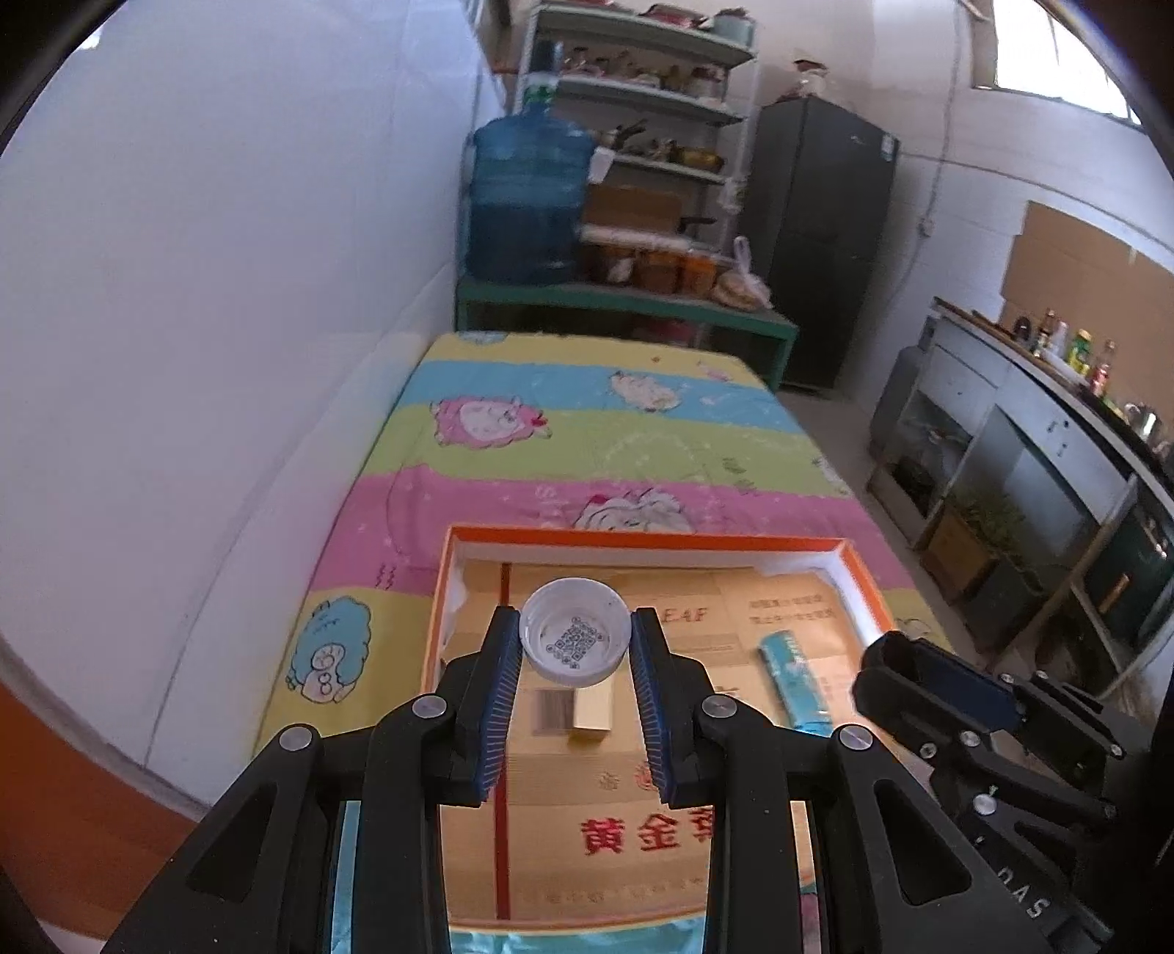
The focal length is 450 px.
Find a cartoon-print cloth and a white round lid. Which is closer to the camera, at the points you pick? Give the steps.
Cartoon-print cloth: at (503, 428), depth ≈ 43.8 cm
White round lid: at (577, 624), depth ≈ 12.5 cm
Depths: 12.5 < 43.8
Closer: white round lid
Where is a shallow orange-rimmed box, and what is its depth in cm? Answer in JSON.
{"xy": [572, 846], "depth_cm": 16.8}
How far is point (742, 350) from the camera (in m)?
2.049
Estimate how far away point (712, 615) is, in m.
0.288
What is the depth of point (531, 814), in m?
0.178
